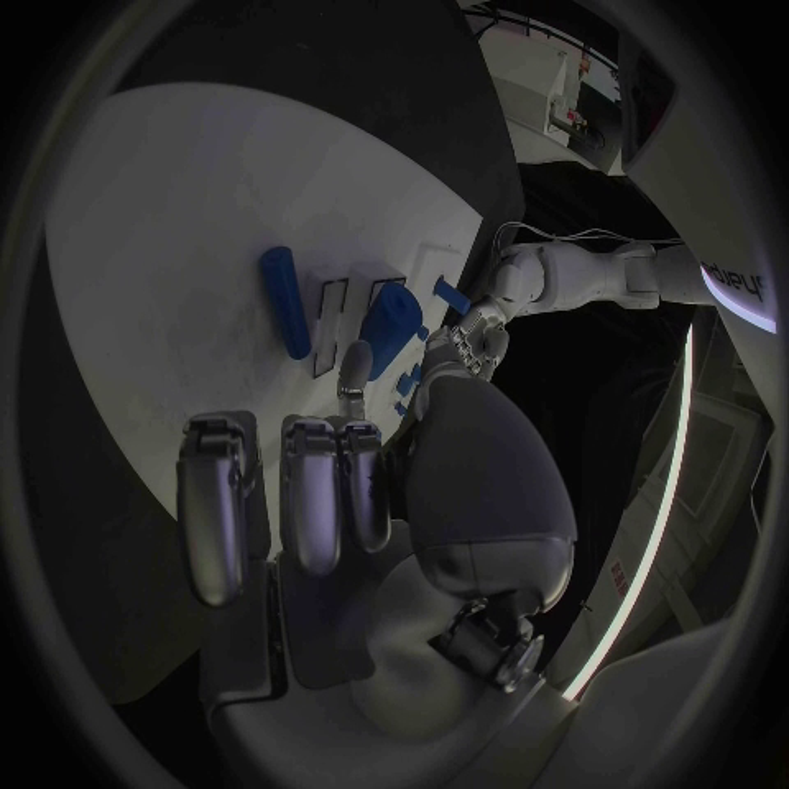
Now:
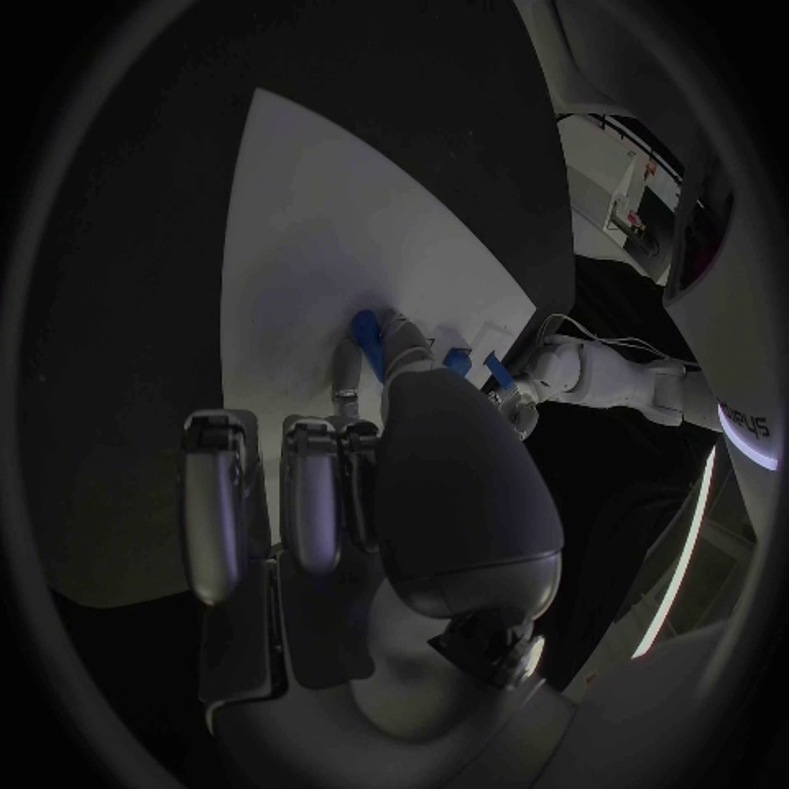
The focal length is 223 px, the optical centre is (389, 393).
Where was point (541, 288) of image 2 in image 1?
[484, 196]
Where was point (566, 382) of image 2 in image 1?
[531, 291]
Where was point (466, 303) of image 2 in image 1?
[388, 226]
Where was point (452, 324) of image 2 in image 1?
[378, 257]
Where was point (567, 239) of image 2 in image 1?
[504, 137]
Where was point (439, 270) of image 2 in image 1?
[334, 192]
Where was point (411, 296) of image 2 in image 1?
[304, 237]
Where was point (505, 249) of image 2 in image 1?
[425, 151]
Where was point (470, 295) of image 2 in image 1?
[392, 215]
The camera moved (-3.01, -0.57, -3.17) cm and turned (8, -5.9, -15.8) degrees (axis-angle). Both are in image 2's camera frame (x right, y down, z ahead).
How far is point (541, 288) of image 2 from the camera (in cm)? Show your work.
Same point in image 1: (484, 196)
Lens distortion: too large to triangulate
Depth ≈ 29.3 cm
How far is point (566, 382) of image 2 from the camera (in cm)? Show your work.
Same point in image 1: (531, 291)
Lens distortion: too large to triangulate
Depth ≈ 33.6 cm
